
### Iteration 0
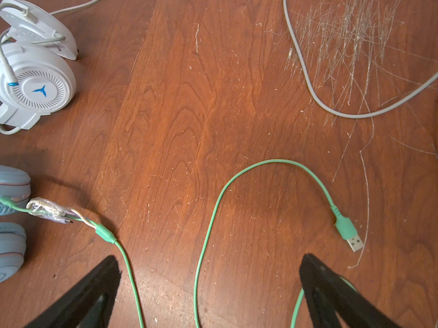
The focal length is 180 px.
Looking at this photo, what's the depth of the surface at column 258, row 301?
7.8 inches.
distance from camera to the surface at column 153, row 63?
11.6 inches.
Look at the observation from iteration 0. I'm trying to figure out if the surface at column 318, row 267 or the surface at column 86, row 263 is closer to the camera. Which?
The surface at column 318, row 267.
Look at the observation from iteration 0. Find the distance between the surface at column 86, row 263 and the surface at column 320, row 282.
11.1 inches.

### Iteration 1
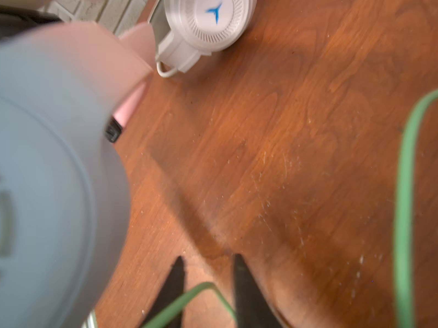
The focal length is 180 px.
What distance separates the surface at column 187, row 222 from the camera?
7.9 inches.

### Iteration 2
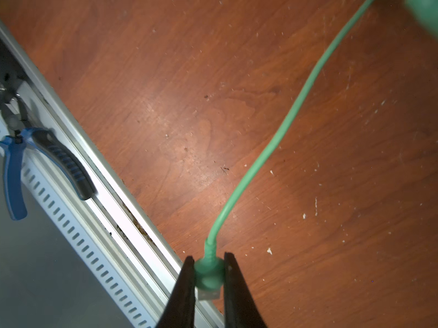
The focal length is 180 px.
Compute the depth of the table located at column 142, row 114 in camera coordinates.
8.3 inches.
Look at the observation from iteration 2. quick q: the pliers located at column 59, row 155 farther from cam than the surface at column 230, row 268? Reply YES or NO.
YES.
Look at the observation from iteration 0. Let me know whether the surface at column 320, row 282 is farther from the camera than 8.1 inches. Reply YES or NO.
NO.
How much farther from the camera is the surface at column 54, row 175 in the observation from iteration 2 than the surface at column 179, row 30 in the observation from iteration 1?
2.1 inches.
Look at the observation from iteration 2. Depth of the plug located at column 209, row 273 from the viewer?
3.3 inches.
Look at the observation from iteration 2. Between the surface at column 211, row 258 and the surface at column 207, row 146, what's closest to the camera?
The surface at column 211, row 258.
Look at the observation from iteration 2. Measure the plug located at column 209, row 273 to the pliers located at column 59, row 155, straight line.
10.0 inches.
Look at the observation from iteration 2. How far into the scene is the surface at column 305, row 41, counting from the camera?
6.8 inches.
